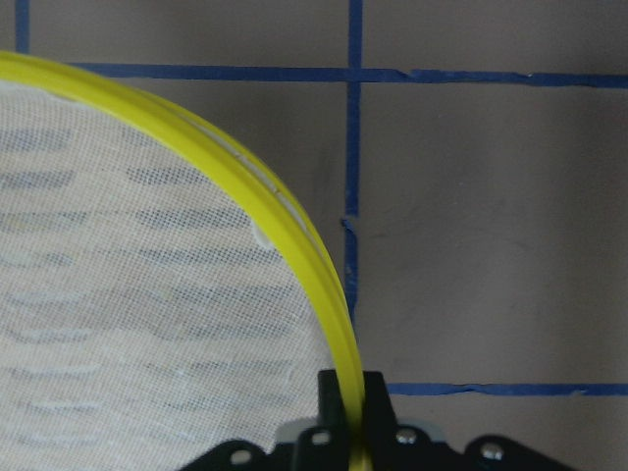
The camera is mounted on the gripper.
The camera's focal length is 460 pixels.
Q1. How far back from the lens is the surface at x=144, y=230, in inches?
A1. Roughly 6.4 inches.

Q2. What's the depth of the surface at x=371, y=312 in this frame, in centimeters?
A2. Around 34.4 centimeters.

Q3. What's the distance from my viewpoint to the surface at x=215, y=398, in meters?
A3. The surface at x=215, y=398 sits about 0.178 meters away.

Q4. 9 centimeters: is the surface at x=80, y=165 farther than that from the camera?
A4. Yes.

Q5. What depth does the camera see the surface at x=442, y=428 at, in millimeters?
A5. It's about 351 millimeters away.

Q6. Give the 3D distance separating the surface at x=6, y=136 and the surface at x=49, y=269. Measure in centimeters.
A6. They're about 4.9 centimeters apart.

